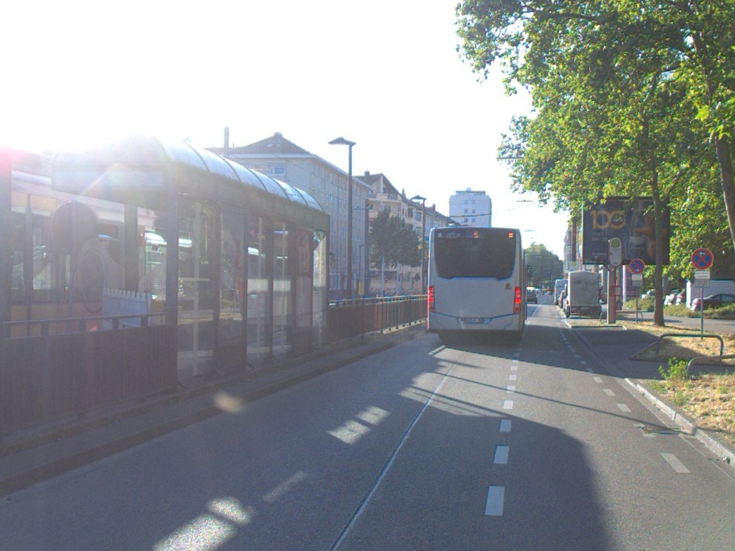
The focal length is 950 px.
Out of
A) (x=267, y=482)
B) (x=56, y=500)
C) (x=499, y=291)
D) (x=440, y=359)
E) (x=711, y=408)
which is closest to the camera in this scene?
(x=56, y=500)

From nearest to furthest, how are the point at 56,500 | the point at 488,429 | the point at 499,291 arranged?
the point at 56,500 < the point at 488,429 < the point at 499,291

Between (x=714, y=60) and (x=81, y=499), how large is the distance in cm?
1925

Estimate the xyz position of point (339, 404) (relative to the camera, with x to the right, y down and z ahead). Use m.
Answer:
(-0.36, 1.60, 12.48)

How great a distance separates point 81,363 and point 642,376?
10710 mm

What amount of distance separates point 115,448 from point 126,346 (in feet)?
5.79

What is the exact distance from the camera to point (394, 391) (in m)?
14.0

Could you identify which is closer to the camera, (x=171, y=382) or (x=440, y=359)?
(x=171, y=382)

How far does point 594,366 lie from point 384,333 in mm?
7755

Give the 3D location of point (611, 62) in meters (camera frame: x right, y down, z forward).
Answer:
(5.34, -4.44, 20.68)

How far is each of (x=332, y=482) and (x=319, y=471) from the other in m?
0.40

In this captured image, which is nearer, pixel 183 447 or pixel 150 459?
pixel 150 459

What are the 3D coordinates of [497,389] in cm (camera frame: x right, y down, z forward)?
(200, 168, 1458)

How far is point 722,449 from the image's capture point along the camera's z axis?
364 inches

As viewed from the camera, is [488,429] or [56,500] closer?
[56,500]

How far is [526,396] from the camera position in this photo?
45.1ft

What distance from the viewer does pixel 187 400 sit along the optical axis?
11.2 metres

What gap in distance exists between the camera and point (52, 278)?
13785mm

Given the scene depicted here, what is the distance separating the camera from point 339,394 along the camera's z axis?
13451mm

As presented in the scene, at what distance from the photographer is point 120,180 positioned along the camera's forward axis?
11.6m

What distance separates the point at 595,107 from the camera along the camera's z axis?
2691 centimetres

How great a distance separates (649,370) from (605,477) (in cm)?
1073

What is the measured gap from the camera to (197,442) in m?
9.14
